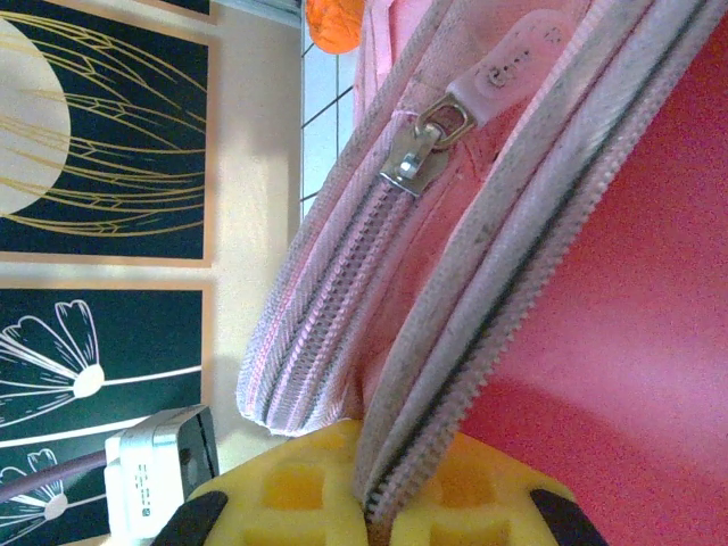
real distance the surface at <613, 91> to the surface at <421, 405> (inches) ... 2.0
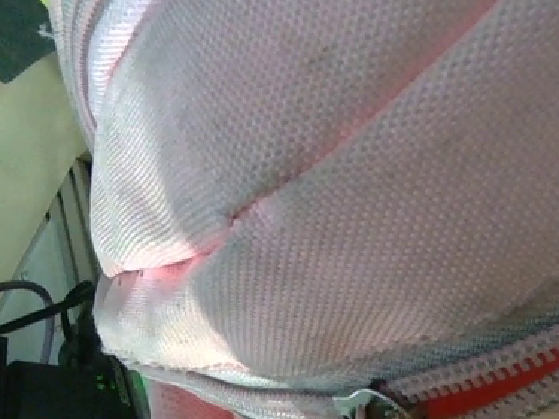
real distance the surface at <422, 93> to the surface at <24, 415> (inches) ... 14.5
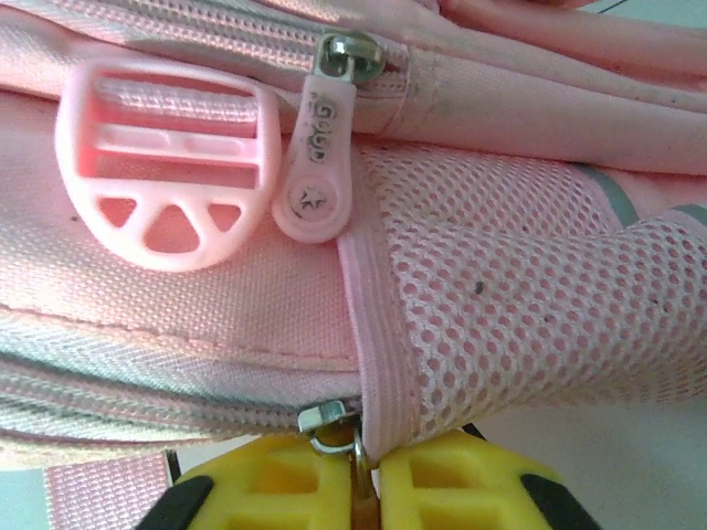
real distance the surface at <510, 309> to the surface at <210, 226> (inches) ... 2.2
